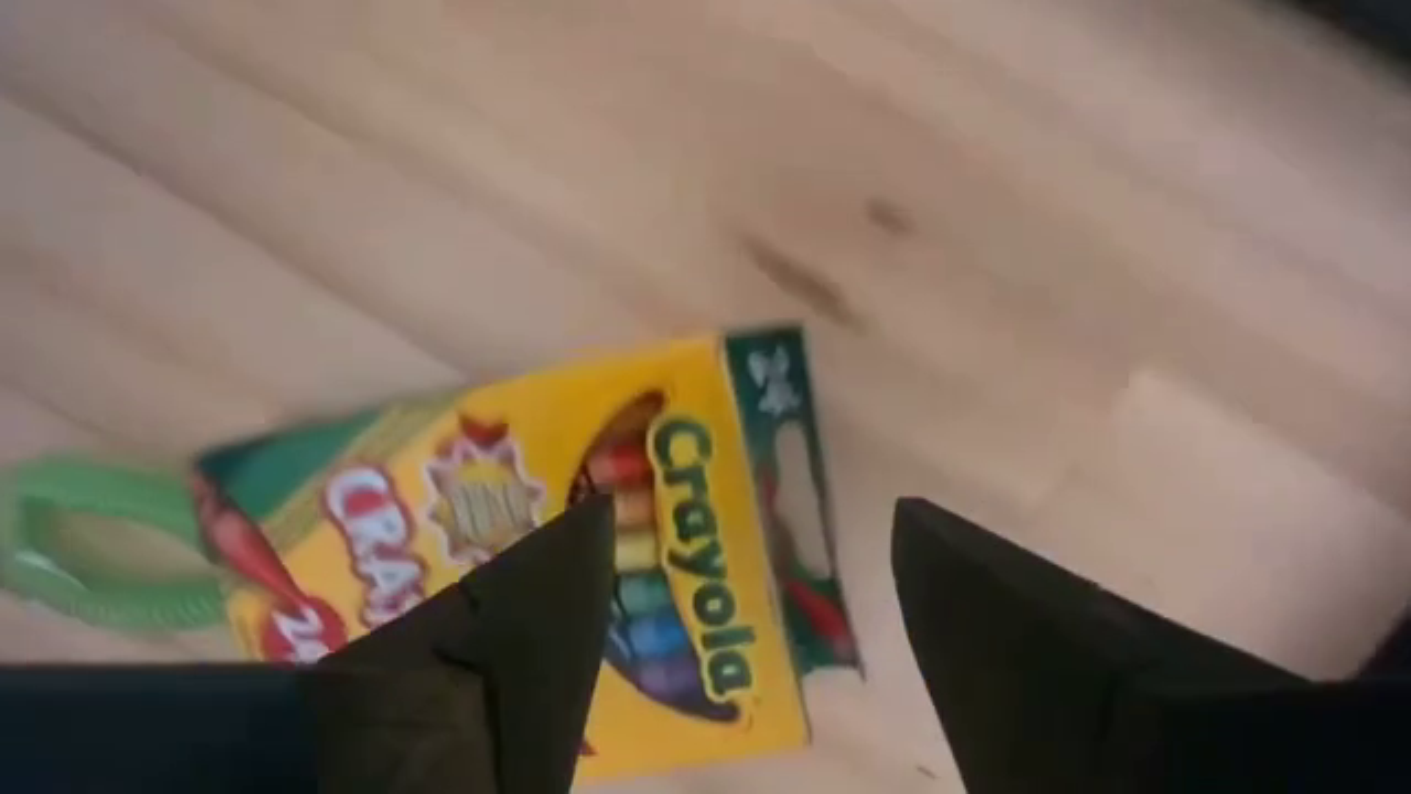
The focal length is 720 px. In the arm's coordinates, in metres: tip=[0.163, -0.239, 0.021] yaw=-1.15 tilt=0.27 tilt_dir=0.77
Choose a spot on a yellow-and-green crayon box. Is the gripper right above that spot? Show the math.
Yellow-and-green crayon box: pixel (688, 563)
Where the gripper would land: (768, 484)
Offset right in the image ≈ -0.014 m
Offset up in the image ≈ -0.012 m
Image right, in the arm's axes = (cos(yaw), sin(yaw)) = (cos(-1.15), sin(-1.15)) = (0.408, -0.913)
Image up, in the arm's axes = (-sin(yaw), cos(yaw)) = (0.913, 0.408)
Move = offset right · image right + offset up · image up = -0.014 · (0.408, -0.913) + (-0.012) · (0.913, 0.408) = (-0.017, 0.008) m
Target = tip + move = (0.163, -0.239) + (-0.017, 0.008) = (0.146, -0.231) m
Length of the move = √((-0.017)² + 0.008²) = 0.019 m
Lined up (within 0.02 m)? 0.019 < 0.02, so yes
